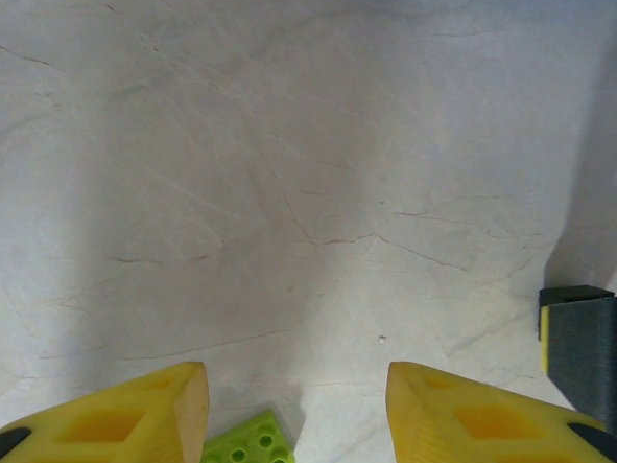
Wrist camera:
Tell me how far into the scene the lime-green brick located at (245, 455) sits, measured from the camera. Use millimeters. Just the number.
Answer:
219
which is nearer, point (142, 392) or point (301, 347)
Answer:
point (142, 392)
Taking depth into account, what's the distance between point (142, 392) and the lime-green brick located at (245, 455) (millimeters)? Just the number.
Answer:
171
